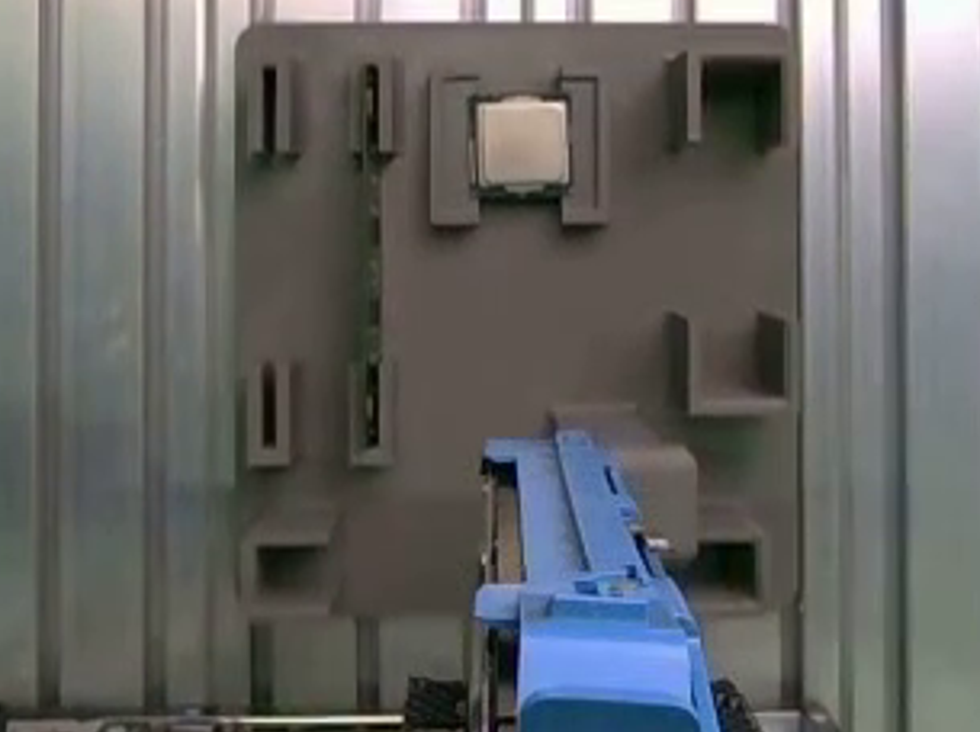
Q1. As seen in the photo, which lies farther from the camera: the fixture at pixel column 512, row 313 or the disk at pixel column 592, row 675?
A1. That would be the fixture.

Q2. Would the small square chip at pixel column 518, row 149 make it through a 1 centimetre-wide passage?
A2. Nope

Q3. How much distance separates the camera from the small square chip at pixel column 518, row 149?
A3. The depth is 45.6 centimetres.

